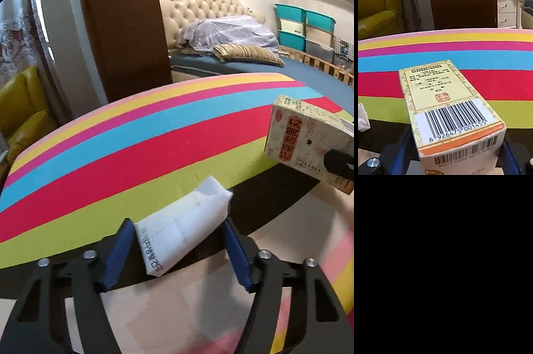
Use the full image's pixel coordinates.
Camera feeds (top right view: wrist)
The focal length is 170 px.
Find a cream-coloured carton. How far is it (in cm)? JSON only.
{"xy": [453, 124], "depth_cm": 9.4}
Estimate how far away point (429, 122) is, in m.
0.10
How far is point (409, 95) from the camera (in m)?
0.12
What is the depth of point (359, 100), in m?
0.24
